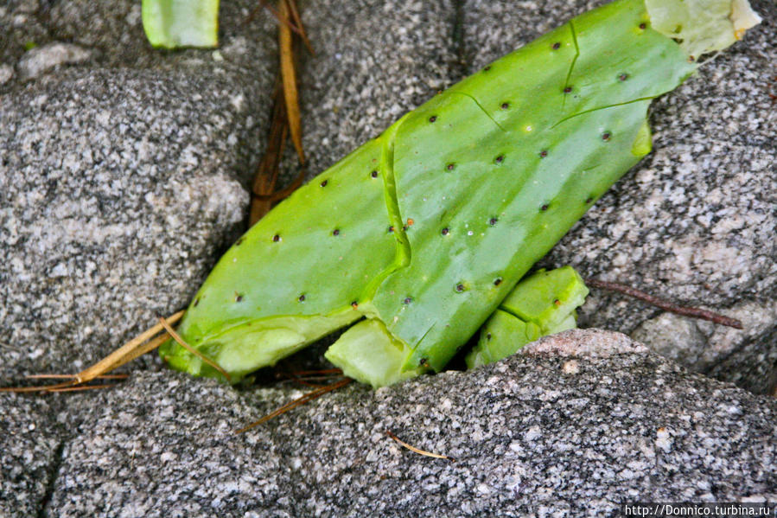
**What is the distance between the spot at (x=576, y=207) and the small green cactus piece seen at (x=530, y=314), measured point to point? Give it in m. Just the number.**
0.043

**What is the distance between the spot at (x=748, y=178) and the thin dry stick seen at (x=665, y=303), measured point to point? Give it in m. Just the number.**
0.056

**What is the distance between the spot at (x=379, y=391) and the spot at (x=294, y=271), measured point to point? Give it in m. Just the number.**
0.056

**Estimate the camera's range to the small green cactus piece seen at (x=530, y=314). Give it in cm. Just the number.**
37.1

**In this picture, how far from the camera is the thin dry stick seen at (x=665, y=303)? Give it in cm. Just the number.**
37.8

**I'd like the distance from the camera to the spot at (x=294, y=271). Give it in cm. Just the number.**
37.7

